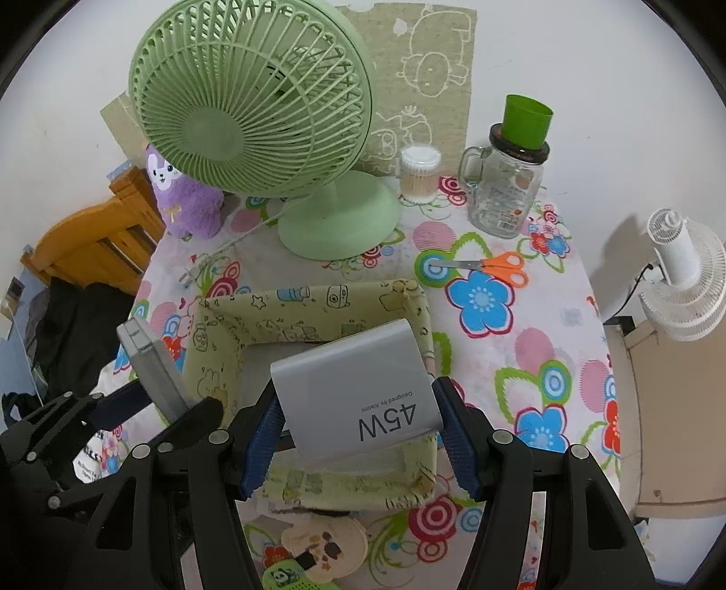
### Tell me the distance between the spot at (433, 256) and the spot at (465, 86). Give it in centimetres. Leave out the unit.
25.2

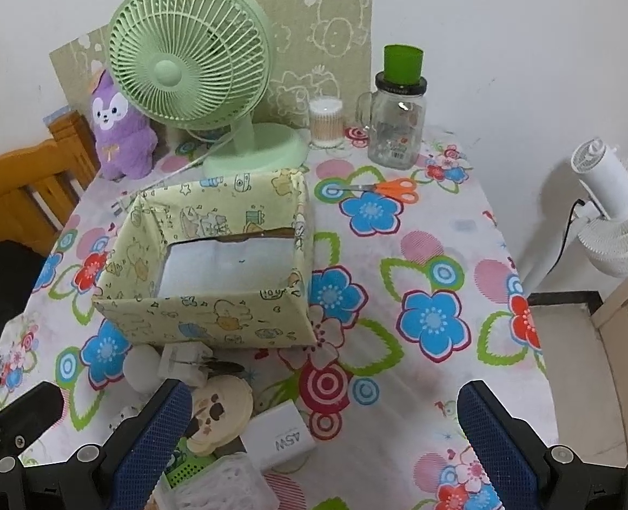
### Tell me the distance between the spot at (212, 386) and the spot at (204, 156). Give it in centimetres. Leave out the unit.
38.1

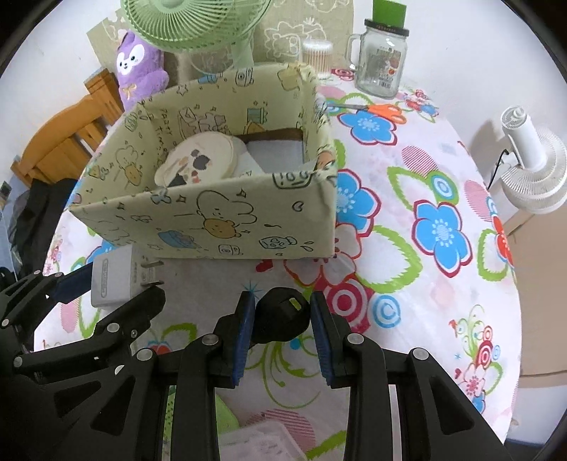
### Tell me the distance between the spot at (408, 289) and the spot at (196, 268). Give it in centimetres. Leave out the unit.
18.7

